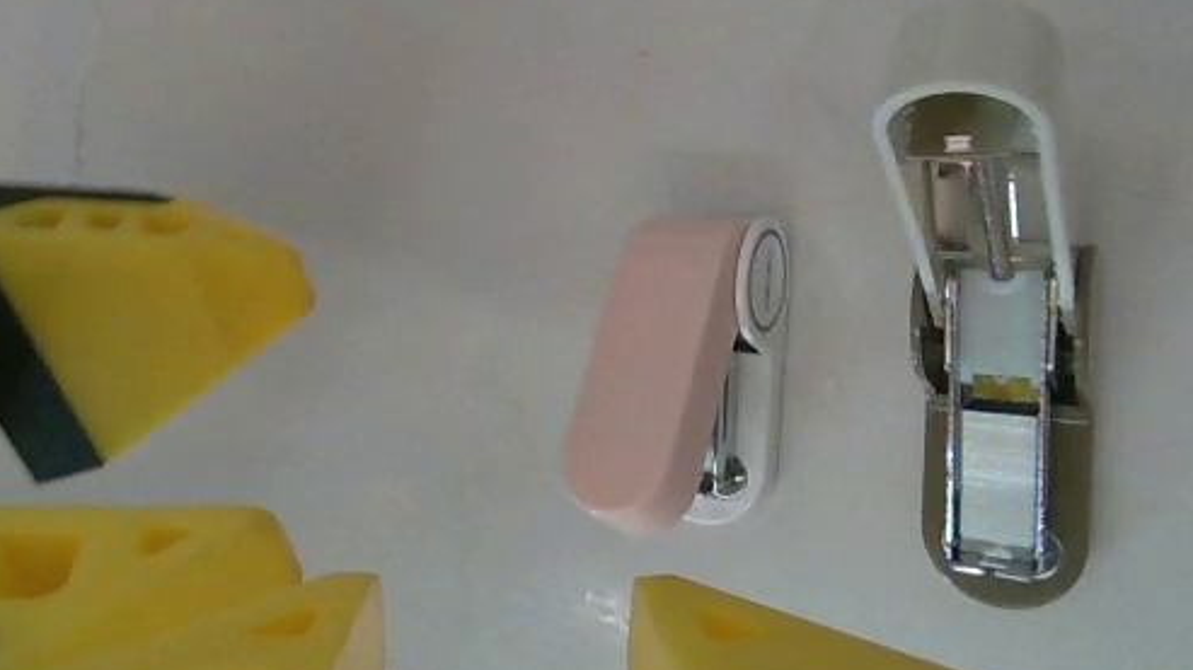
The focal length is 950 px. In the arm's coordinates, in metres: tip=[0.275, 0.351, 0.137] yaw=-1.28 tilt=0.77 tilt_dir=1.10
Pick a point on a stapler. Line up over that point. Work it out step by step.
Stapler: pixel (993, 359)
Where the gripper would land: (846, 461)
Error right in the image ≈ 0.030 m
Error up in the image ≈ 0.023 m
Image right, in the arm's axes = (cos(yaw), sin(yaw)) = (cos(-1.28), sin(-1.28)) = (0.287, -0.958)
Image up, in the arm's axes = (-sin(yaw), cos(yaw)) = (0.958, 0.287)
Move = error right * image right + error up * image up = 0.030 * (0.287, -0.958) + 0.023 * (0.958, 0.287) = (0.031, -0.022) m
Goal = tip + move = (0.275, 0.351) + (0.031, -0.022) = (0.306, 0.329) m
Distance to move = sqrt(0.031^2 + (-0.022)^2) = 0.038 m
Already lined up (within 0.02 m)? 0.038 >= 0.02, so no
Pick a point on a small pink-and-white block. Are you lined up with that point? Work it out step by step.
Small pink-and-white block: pixel (681, 376)
Where the gripper would land: (846, 461)
Error right in the image ≈ -0.021 m
Error up in the image ≈ 0.019 m
Image right, in the arm's axes = (cos(yaw), sin(yaw)) = (cos(-1.28), sin(-1.28)) = (0.287, -0.958)
Image up, in the arm's axes = (-sin(yaw), cos(yaw)) = (0.958, 0.287)
Move = error right * image right + error up * image up = -0.021 * (0.287, -0.958) + 0.019 * (0.958, 0.287) = (0.012, 0.026) m
Goal = tip + move = (0.275, 0.351) + (0.012, 0.026) = (0.287, 0.377) m
Distance to move = sqrt(0.012^2 + 0.026^2) = 0.029 m
Lined up (within 0.02 m)? 0.029 >= 0.02, so no
